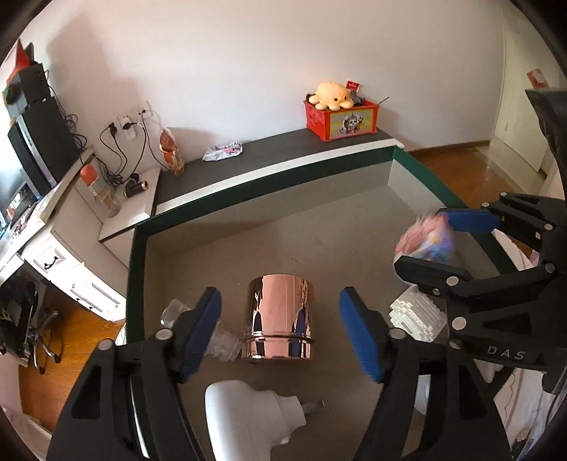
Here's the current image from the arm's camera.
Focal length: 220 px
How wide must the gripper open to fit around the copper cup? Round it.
0.04 m.
